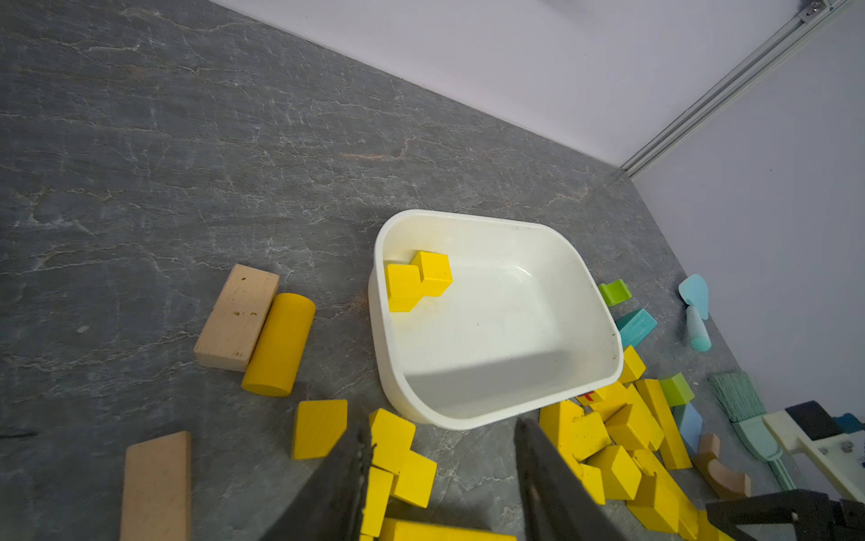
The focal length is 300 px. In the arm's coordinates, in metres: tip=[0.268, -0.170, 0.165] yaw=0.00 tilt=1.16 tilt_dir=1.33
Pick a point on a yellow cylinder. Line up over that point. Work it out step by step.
Yellow cylinder: at (275, 363)
Where the gripper would land: (331, 472)
Gap right in the image ≈ -0.052 m
Gap up in the image ≈ 0.052 m
Image right, in the arm's axes = (cos(yaw), sin(yaw)) = (cos(0.00), sin(0.00)) = (1.000, 0.000)
Image up, in the arm's axes = (-sin(yaw), cos(yaw)) = (0.000, 1.000)
Move = gap right × image right + gap up × image up = -0.052 × (1.000, 0.000) + 0.052 × (0.000, 1.000) = (-0.052, 0.052) m
New position = tip + move = (0.268, -0.170) + (-0.052, 0.052) = (0.216, -0.118) m
Distance to move = √((-0.052)² + 0.052²) = 0.074 m
Lined up before moving (within 0.02 m)? 0.074 ≥ 0.02, so no
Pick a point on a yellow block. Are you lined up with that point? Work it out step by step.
Yellow block: at (322, 415)
Where the gripper would land: (331, 472)
Gap right in the image ≈ -0.017 m
Gap up in the image ≈ 0.026 m
Image right, in the arm's axes = (cos(yaw), sin(yaw)) = (cos(0.00), sin(0.00)) = (1.000, 0.000)
Image up, in the arm's axes = (-sin(yaw), cos(yaw)) = (0.000, 1.000)
Move = gap right × image right + gap up × image up = -0.017 × (1.000, 0.000) + 0.026 × (0.000, 1.000) = (-0.017, 0.026) m
New position = tip + move = (0.268, -0.170) + (-0.017, 0.026) = (0.251, -0.144) m
Distance to move = √((-0.017)² + 0.026²) = 0.031 m
Lined up (within 0.02 m)? 0.031 ≥ 0.02, so no
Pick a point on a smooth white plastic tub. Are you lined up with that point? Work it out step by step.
Smooth white plastic tub: at (512, 344)
Where the gripper would land: (331, 472)
Gap right in the image ≈ 0.164 m
Gap up in the image ≈ 0.111 m
Image right, in the arm's axes = (cos(yaw), sin(yaw)) = (cos(0.00), sin(0.00)) = (1.000, 0.000)
Image up, in the arm's axes = (-sin(yaw), cos(yaw)) = (0.000, 1.000)
Move = gap right × image right + gap up × image up = 0.164 × (1.000, 0.000) + 0.111 × (0.000, 1.000) = (0.164, 0.111) m
New position = tip + move = (0.268, -0.170) + (0.164, 0.111) = (0.432, -0.059) m
Distance to move = √(0.164² + 0.111²) = 0.198 m
Lined up (within 0.02 m)? 0.198 ≥ 0.02, so no
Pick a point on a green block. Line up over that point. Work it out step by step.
Green block: at (677, 389)
Where the gripper would land: (331, 472)
Gap right in the image ≈ 0.395 m
Gap up in the image ≈ 0.089 m
Image right, in the arm's axes = (cos(yaw), sin(yaw)) = (cos(0.00), sin(0.00)) = (1.000, 0.000)
Image up, in the arm's axes = (-sin(yaw), cos(yaw)) = (0.000, 1.000)
Move = gap right × image right + gap up × image up = 0.395 × (1.000, 0.000) + 0.089 × (0.000, 1.000) = (0.395, 0.089) m
New position = tip + move = (0.268, -0.170) + (0.395, 0.089) = (0.663, -0.081) m
Distance to move = √(0.395² + 0.089²) = 0.405 m
Lined up before moving (within 0.02 m)? 0.405 ≥ 0.02, so no
